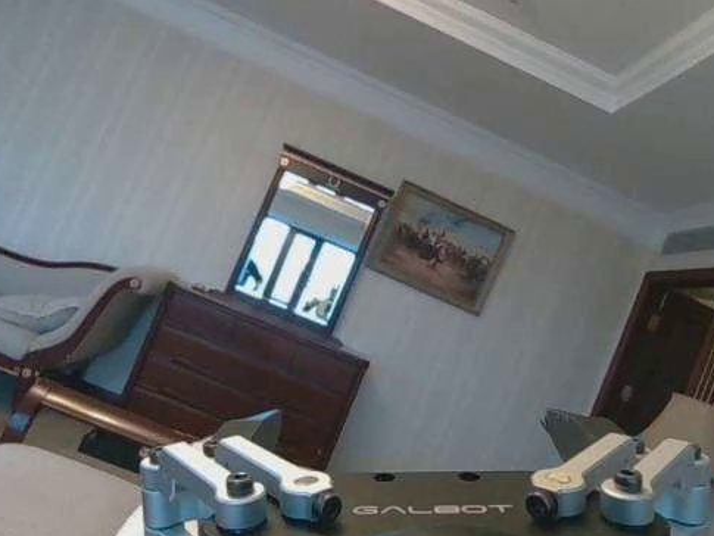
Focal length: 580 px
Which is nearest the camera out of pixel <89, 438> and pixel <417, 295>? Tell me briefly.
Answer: pixel <89, 438>
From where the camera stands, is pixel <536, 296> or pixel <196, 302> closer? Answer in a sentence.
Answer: It looks like pixel <196, 302> is nearer.
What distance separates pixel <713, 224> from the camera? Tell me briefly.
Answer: Somewhere near 3.27 m.
